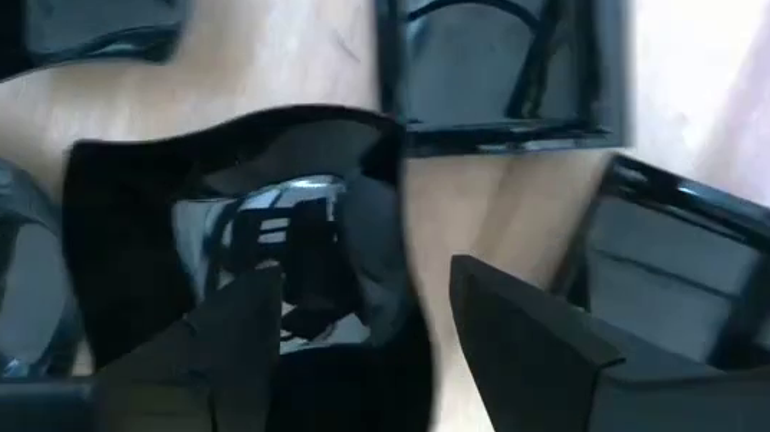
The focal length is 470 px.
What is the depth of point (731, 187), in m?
0.12
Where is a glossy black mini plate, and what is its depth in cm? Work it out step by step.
Pixel: (502, 0)
Edge pixels: (378, 42), (627, 42)
Span in the image = 627 - 378 = 249 px
True span ≈ 6.3 cm
Distance from the camera = focal length * true span / span in the image = 470 * 6.3 / 249 = 11.9 cm
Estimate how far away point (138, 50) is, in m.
0.14
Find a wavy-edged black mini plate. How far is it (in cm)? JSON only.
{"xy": [9, 0], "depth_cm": 13.9}
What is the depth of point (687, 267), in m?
0.12
